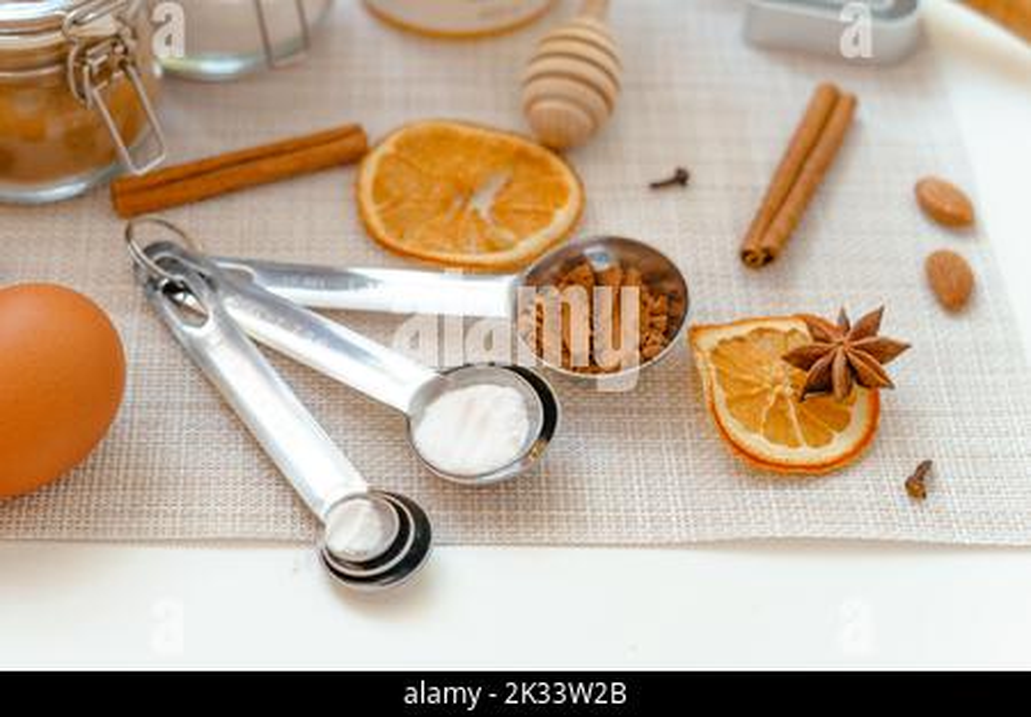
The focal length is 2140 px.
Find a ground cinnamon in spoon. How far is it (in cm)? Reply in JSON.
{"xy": [599, 319], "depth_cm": 51.0}
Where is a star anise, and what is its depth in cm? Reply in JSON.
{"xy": [846, 356], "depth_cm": 49.8}
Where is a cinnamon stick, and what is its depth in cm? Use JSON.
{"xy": [237, 170], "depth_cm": 55.1}
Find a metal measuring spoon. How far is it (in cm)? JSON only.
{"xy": [470, 287], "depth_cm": 52.2}
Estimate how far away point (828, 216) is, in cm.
55.0
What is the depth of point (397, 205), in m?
0.546
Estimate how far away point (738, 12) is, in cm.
60.9
